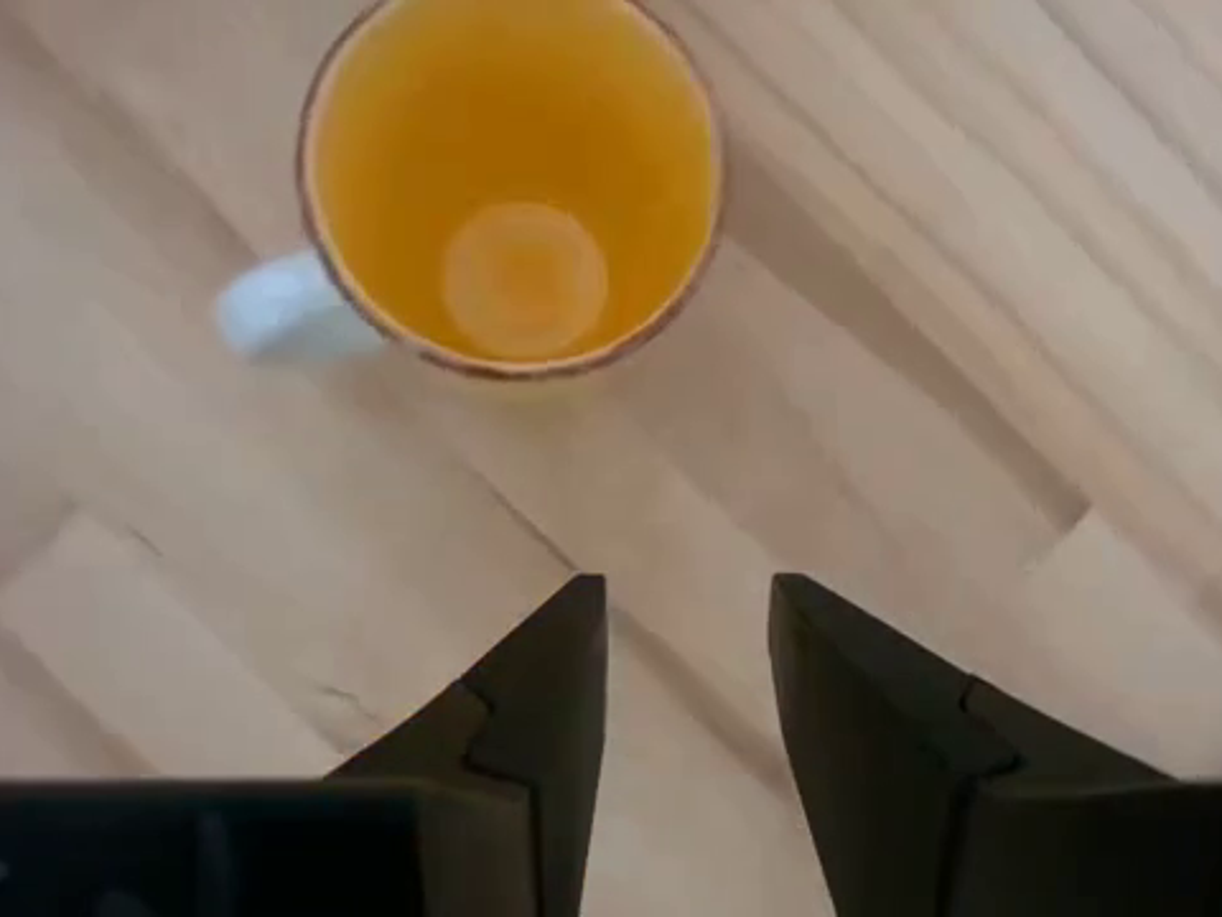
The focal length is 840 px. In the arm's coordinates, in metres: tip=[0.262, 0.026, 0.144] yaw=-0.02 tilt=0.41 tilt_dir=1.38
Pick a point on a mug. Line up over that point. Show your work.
Mug: at (553, 281)
Where the gripper would land: (617, 541)
Error right in the picture ≈ -0.022 m
Error up in the picture ≈ 0.084 m
Picture right, in the arm's axes = (cos(yaw), sin(yaw)) = (cos(-0.02), sin(-0.02)) = (1.000, -0.020)
Picture up, in the arm's axes = (-sin(yaw), cos(yaw)) = (0.020, 1.000)
Move = error right * picture right + error up * picture up = -0.022 * (1.000, -0.020) + 0.084 * (0.020, 1.000) = (-0.020, 0.084) m
Goal = tip + move = (0.262, 0.026) + (-0.020, 0.084) = (0.242, 0.110) m
Distance to move = sqrt((-0.020)^2 + 0.084^2) = 0.086 m
Lined up before moving (within 0.02 m)? 0.086 >= 0.02, so no
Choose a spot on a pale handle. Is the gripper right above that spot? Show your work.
Pale handle: at (286, 317)
Where the gripper would land: (617, 541)
Error right in the picture ≈ -0.105 m
Error up in the picture ≈ 0.070 m
Picture right, in the arm's axes = (cos(yaw), sin(yaw)) = (cos(-0.02), sin(-0.02)) = (1.000, -0.020)
Picture up, in the arm's axes = (-sin(yaw), cos(yaw)) = (0.020, 1.000)
Move = error right * picture right + error up * picture up = -0.105 * (1.000, -0.020) + 0.070 * (0.020, 1.000) = (-0.104, 0.072) m
Goal = tip + move = (0.262, 0.026) + (-0.104, 0.072) = (0.158, 0.098) m
Distance to move = sqrt((-0.104)^2 + 0.072^2) = 0.126 m
Lined up (within 0.02 m)? 0.126 >= 0.02, so no
